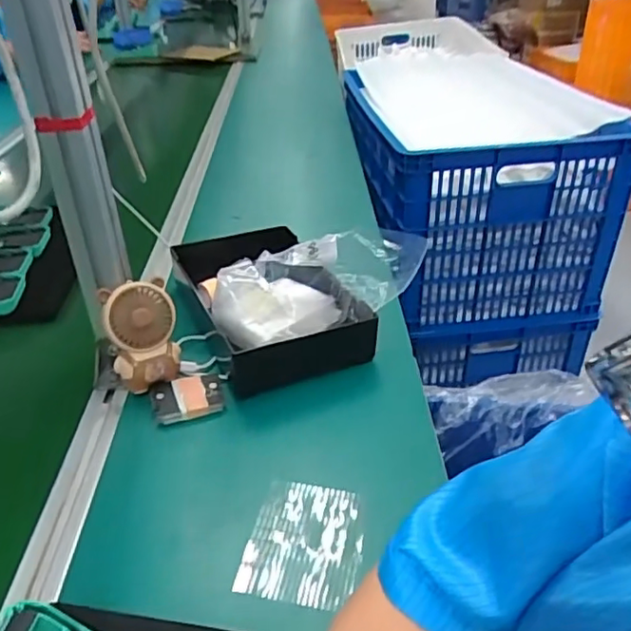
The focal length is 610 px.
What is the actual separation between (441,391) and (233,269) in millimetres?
333

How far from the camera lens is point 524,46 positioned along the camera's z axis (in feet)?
8.167

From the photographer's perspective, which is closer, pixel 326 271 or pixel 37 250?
pixel 326 271

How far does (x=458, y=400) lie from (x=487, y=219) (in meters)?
0.403

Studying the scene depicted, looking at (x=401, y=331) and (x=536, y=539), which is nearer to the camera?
(x=536, y=539)

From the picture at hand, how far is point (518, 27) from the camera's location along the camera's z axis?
2.463m

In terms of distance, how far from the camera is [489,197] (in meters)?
1.019

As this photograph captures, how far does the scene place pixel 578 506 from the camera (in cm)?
25.7

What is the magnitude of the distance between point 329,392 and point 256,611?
243 mm

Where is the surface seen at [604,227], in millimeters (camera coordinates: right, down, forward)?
(519, -158, 1085)

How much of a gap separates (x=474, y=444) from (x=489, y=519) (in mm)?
491

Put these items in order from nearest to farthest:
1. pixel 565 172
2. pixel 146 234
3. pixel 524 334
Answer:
1. pixel 146 234
2. pixel 565 172
3. pixel 524 334

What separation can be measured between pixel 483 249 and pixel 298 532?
756 millimetres

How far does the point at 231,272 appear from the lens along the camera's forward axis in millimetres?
631

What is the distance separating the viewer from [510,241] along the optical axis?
1092 mm

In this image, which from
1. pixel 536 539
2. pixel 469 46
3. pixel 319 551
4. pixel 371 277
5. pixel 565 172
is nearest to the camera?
pixel 536 539

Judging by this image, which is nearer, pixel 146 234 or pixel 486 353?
pixel 146 234

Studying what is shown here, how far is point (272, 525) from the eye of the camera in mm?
481

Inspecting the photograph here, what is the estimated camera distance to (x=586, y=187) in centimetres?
102.9

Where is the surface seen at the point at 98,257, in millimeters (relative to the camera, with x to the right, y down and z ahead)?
(-219, -59, 611)

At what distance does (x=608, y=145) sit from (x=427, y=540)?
856 millimetres

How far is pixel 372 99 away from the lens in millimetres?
1498

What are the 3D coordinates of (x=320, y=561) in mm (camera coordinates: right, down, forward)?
(4, 182, 449)
